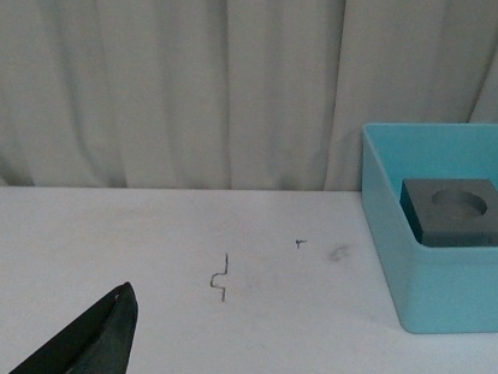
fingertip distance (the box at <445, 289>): 12.5 inches
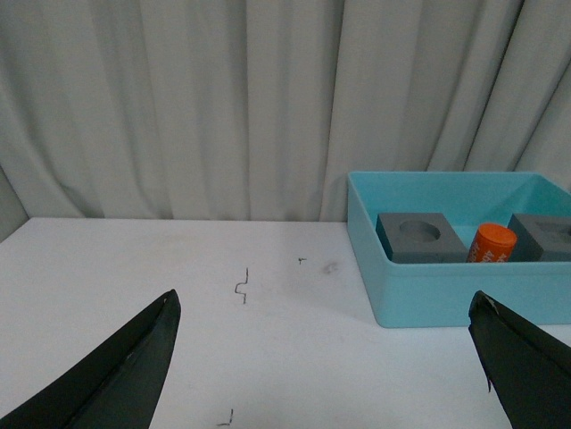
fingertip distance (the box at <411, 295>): 12.6 inches
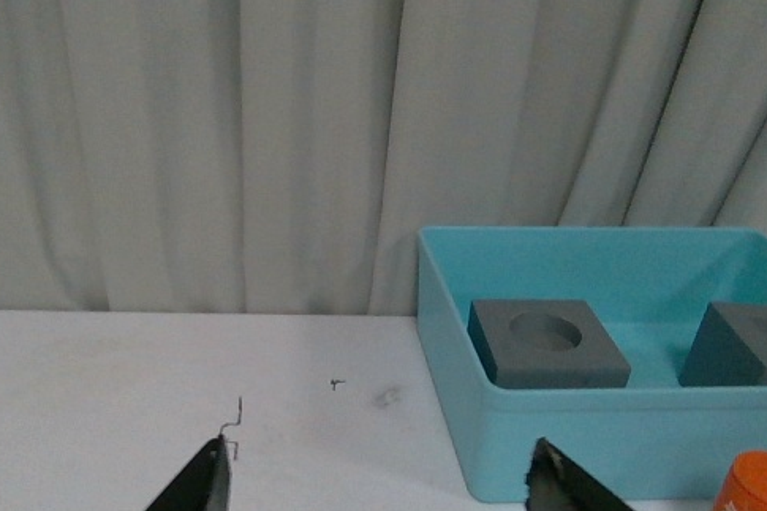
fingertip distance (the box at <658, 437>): 14.1 inches
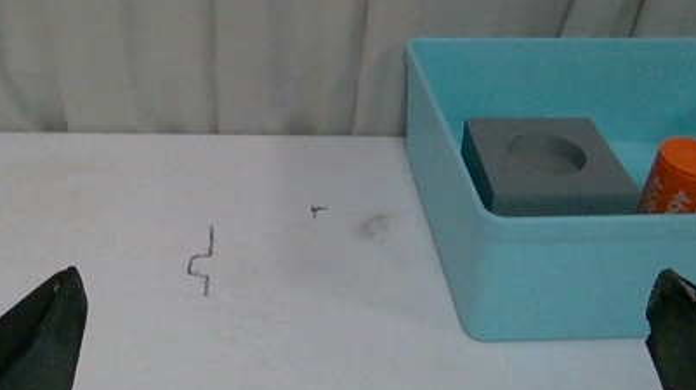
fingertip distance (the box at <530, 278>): 12.6 inches
